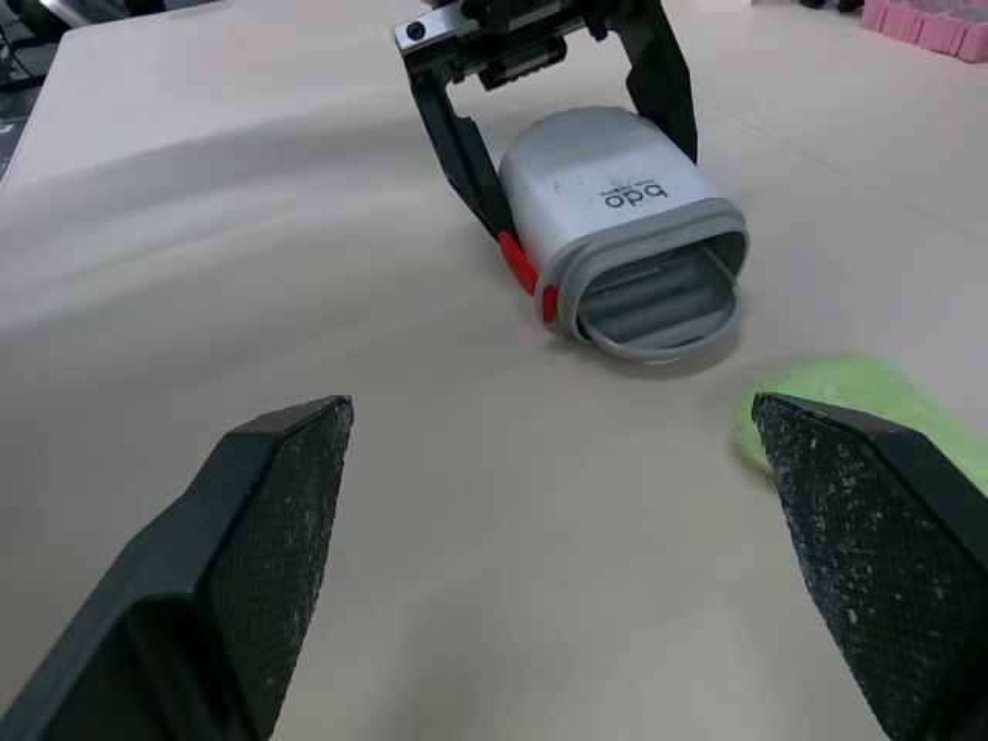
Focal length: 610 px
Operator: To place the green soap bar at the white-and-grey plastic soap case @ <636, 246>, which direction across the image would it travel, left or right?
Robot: left
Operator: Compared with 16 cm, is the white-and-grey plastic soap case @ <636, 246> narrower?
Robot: yes
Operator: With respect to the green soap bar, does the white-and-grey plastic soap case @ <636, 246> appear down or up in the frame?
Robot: up
